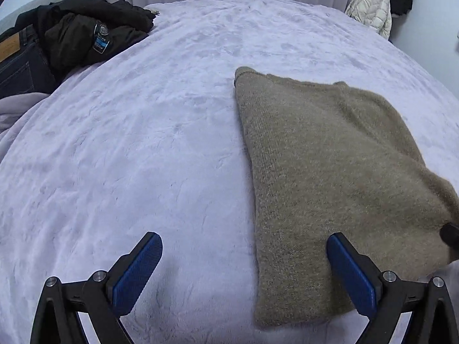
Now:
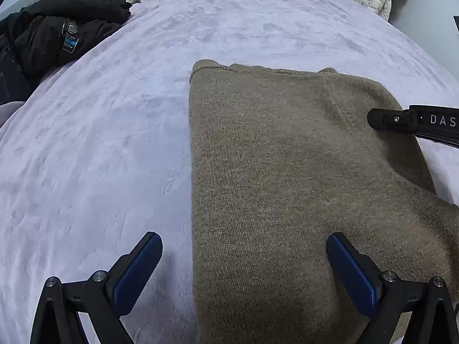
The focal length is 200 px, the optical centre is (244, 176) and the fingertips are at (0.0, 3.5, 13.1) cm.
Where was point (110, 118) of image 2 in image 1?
[157, 110]
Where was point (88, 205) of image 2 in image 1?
[140, 178]
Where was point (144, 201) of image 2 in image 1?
[199, 174]
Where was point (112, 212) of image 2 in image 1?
[167, 182]
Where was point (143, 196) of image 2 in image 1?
[198, 170]
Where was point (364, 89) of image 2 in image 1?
[371, 99]
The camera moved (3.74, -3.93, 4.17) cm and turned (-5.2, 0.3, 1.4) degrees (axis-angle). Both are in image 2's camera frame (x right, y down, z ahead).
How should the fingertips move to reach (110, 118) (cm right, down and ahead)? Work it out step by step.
Same point in image 1: (157, 110)
Lens distortion: too large to triangulate
Estimated depth ≈ 19.3 cm
Right of the camera ≈ -16.0 cm
Down from the camera ≈ -6.9 cm
From the fingertips = (right, down, depth) - fingertips = (-16.0, -6.9, 19.3) - (0.0, 3.5, 13.1) = (-16.0, -10.4, 6.2) cm
Would closing now pinch that exact spot? no
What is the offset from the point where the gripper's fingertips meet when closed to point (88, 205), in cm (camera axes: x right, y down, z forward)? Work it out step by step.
Same point in image 1: (140, 178)
Lens distortion: too large to triangulate
Estimated depth ≈ 14.3 cm
Right of the camera ≈ -14.4 cm
Down from the camera ≈ 2.7 cm
From the fingertips = (right, down, depth) - fingertips = (-14.4, 2.7, 14.3) - (0.0, 3.5, 13.1) = (-14.4, -0.8, 1.2) cm
Would closing now pinch that exact spot? no
